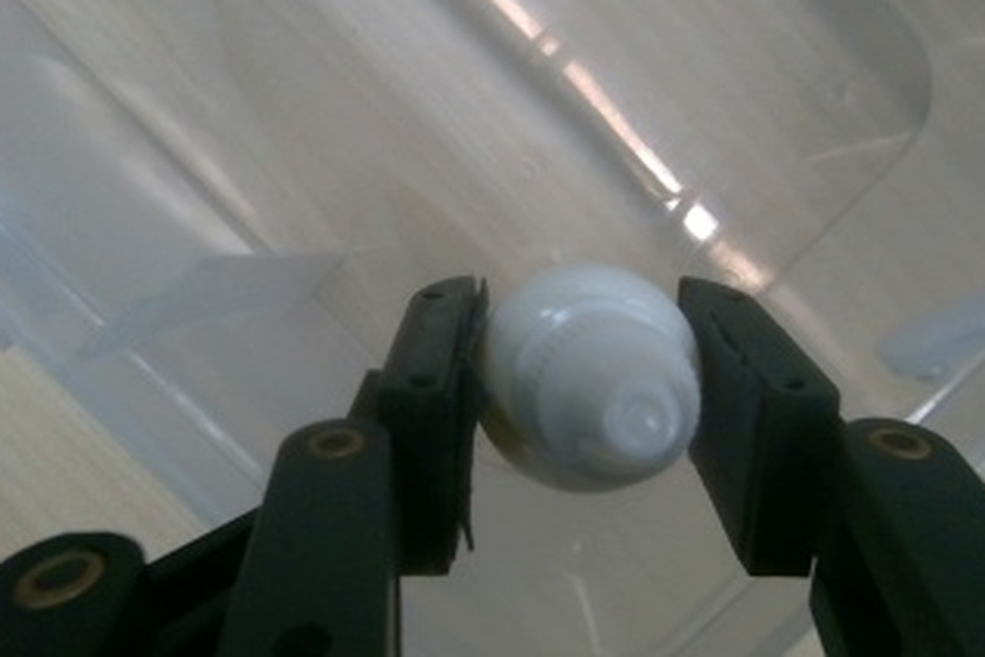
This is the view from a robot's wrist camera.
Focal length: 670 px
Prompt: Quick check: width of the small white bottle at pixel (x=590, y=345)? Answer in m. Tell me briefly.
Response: 0.027 m

